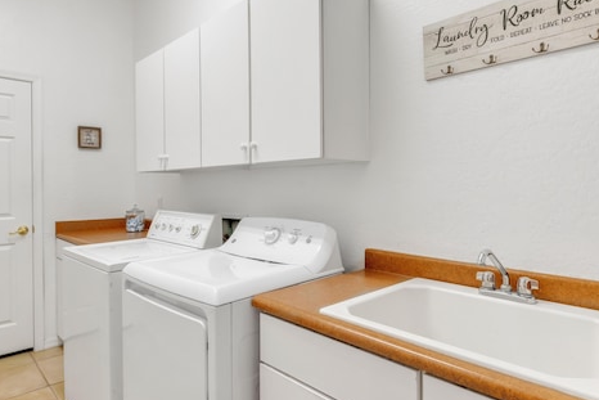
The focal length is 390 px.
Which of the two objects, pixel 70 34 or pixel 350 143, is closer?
pixel 350 143

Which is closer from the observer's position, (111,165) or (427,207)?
(427,207)

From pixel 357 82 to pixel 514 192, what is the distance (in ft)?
2.38

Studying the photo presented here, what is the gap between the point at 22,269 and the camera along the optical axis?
279cm

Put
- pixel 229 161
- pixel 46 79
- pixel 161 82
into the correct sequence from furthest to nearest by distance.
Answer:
pixel 46 79, pixel 161 82, pixel 229 161

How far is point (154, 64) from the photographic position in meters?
2.39

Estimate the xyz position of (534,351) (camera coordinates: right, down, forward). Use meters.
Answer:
(0.67, 0.44, 1.16)

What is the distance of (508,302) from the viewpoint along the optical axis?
122cm

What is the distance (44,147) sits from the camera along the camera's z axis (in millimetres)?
2854

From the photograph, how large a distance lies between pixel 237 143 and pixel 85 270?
0.96 meters

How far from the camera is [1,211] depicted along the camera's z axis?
8.78 feet

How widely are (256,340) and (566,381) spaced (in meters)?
0.85

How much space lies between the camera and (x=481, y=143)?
4.50 feet

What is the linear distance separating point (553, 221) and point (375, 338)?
0.73 meters

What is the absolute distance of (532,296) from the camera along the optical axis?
123 cm

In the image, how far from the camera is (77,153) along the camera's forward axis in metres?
3.03

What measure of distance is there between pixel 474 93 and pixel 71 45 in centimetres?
306

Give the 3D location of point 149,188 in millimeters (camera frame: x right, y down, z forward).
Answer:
(-1273, -100, 3202)

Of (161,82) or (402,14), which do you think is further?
(161,82)

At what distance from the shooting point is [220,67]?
1878 millimetres

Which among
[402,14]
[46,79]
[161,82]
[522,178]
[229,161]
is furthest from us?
[46,79]

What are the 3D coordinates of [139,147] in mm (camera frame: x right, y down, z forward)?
(-1093, -360, 2562)

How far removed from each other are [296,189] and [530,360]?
1.19 m
